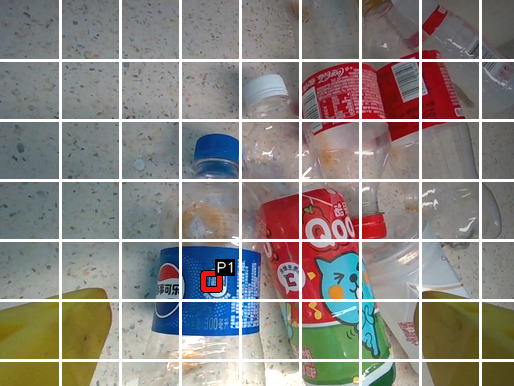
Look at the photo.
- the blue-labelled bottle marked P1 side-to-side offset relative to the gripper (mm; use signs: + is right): -24
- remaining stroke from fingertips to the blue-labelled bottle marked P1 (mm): 46
